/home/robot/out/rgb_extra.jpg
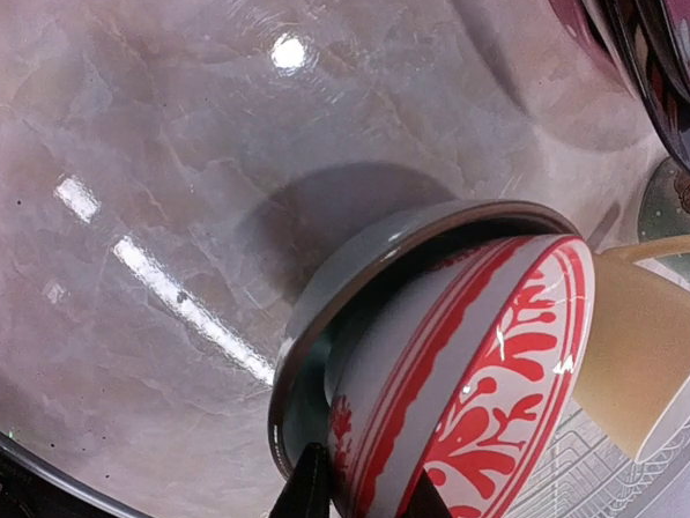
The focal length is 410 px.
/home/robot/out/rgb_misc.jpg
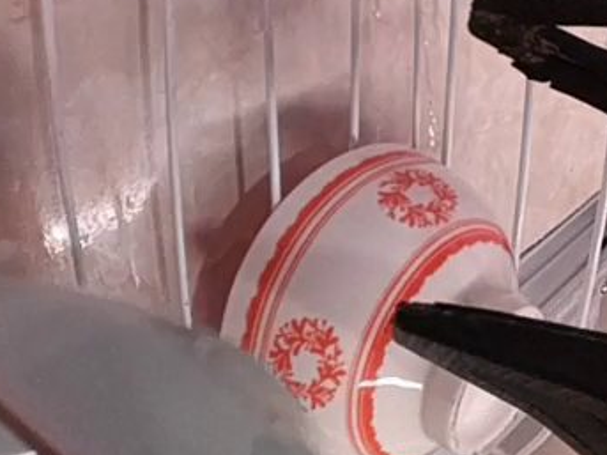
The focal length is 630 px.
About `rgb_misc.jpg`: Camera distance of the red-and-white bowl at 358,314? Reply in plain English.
154 millimetres or so.

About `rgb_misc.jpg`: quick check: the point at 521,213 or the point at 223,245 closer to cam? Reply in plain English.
The point at 223,245 is closer to the camera.

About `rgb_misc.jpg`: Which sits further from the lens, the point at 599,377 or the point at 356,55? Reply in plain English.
The point at 356,55, I'd say.

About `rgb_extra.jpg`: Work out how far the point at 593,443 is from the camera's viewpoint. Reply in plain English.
Roughly 371 millimetres.

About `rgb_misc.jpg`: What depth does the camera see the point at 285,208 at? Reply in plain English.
172 millimetres from the camera.

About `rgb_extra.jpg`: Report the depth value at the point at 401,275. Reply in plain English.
The point at 401,275 sits about 93 millimetres away.

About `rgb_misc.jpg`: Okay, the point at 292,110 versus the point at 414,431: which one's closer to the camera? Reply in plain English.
Closer: the point at 414,431

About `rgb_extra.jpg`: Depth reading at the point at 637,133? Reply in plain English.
Estimated at 189 millimetres.

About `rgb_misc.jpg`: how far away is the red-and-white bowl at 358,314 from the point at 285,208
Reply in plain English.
It comes to 37 millimetres.

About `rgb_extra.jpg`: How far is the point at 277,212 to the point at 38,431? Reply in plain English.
Just about 159 millimetres.

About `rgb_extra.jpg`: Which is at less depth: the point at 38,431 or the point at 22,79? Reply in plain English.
That would be the point at 22,79.

